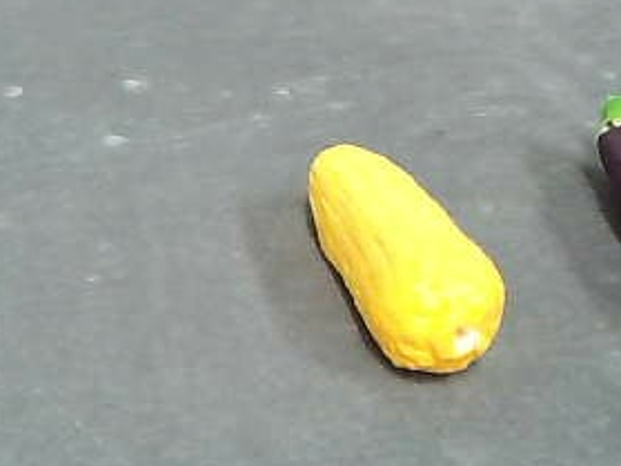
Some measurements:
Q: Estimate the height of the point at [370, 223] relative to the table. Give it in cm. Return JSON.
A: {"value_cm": 3.1}
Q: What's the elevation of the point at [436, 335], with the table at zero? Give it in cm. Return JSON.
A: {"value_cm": 2.2}
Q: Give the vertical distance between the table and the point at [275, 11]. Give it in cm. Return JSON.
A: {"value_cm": 0.0}
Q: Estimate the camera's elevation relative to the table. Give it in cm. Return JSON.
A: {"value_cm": 20.5}
